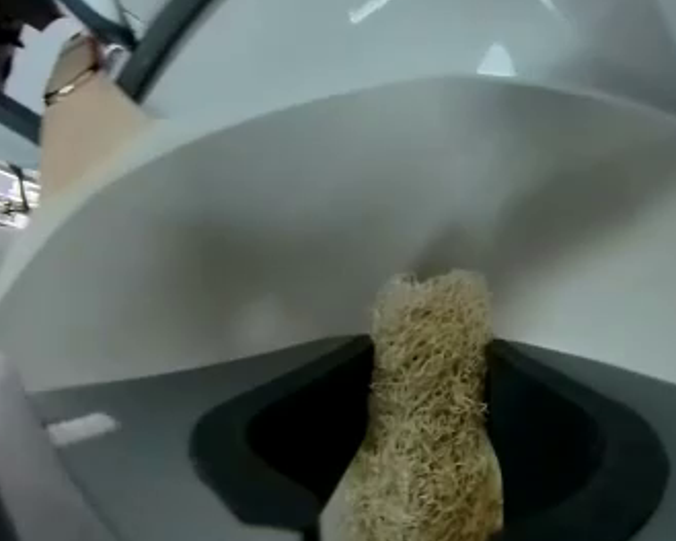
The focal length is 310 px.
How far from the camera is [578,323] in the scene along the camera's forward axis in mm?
102

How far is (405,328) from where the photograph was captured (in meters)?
0.099

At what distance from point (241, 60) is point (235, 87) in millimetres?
12

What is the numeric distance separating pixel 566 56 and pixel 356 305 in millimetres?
130

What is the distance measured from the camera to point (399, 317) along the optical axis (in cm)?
10.1

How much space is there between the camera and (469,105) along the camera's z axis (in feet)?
0.305

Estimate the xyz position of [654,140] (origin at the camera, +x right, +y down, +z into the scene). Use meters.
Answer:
(0.111, -0.041, 0.066)

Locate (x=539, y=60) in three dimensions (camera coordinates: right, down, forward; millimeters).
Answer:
(68, -72, 76)

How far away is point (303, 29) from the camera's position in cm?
10.2

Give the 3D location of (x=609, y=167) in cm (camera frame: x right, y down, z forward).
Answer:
(9.7, -3.3, 7.9)

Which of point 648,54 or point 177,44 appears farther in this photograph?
point 177,44

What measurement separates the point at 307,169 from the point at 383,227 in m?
0.038

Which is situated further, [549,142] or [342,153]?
[342,153]

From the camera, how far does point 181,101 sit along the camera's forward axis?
5.09 inches

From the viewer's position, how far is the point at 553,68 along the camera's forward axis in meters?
0.075

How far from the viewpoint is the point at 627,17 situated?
53mm

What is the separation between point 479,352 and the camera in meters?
0.093

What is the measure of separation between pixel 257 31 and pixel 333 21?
3.4 centimetres

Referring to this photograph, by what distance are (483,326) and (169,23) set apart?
0.185 m
